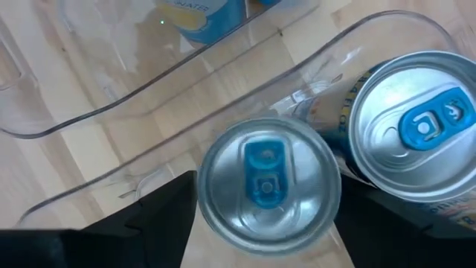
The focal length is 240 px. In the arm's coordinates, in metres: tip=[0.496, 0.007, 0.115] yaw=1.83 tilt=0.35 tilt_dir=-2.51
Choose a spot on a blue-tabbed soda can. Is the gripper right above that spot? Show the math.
Blue-tabbed soda can: pixel (259, 189)
Going straight down, the gripper lands at: (263, 175)
Error right in the picture ~ 0.000 m
Error up in the picture ~ 0.000 m
Picture right, in the arm's axes = (cos(yaw), sin(yaw)) = (cos(1.83), sin(1.83)) = (-0.256, 0.967)
Picture up, in the arm's axes = (-sin(yaw), cos(yaw)) = (-0.967, -0.256)
Move = error right * picture right + error up * picture up = 0.000 * (-0.256, 0.967) + 0.000 * (-0.967, -0.256) = (0.000, 0.000) m
New position = tip + move = (0.496, 0.007) + (0.000, 0.000) = (0.496, 0.007) m
Length of the move = sqrt(0.000**2 + 0.000**2) = 0.000 m
Lined up (within 0.02 m)? 0.000 < 0.02, so yes
